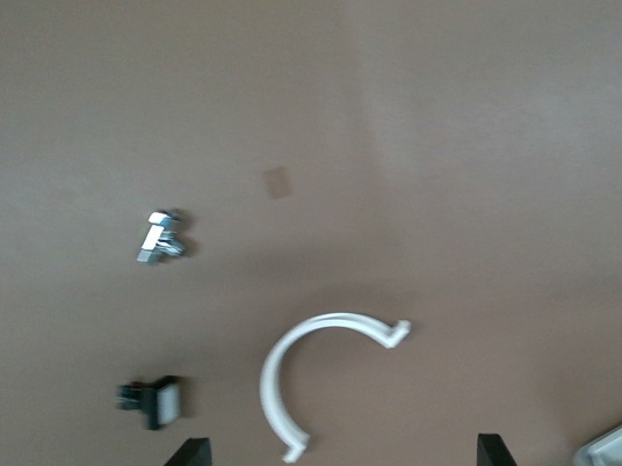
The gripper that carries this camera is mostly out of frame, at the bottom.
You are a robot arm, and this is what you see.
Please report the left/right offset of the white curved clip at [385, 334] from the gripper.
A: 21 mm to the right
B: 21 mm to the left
A
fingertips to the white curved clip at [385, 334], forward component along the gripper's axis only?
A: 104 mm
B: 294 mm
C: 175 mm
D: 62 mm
B
